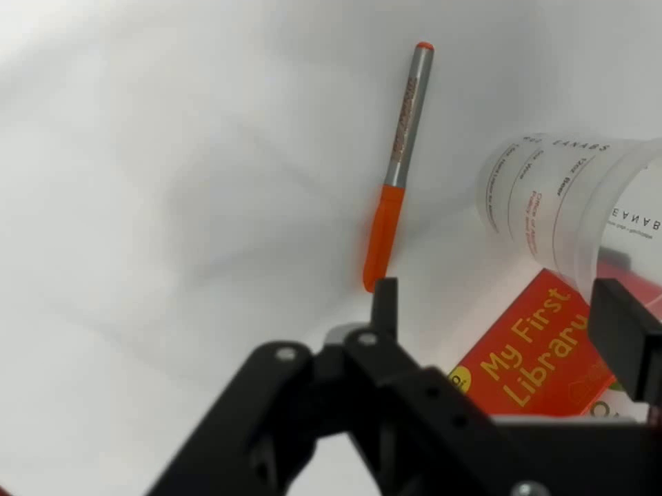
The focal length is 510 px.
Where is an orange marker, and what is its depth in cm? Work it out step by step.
Pixel: (423, 56)
Endpoints: (369, 291), (426, 43)
Span in pixels = √((426 − 369)² + (291 − 43)²) = 254 px
Real span ≈ 14.1 cm
Depth = focal length × real span ÷ span in pixels = 510 × 14.1 ÷ 254 = 28.3 cm
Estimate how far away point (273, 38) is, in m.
0.237
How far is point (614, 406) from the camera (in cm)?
28.6
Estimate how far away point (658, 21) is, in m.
0.332
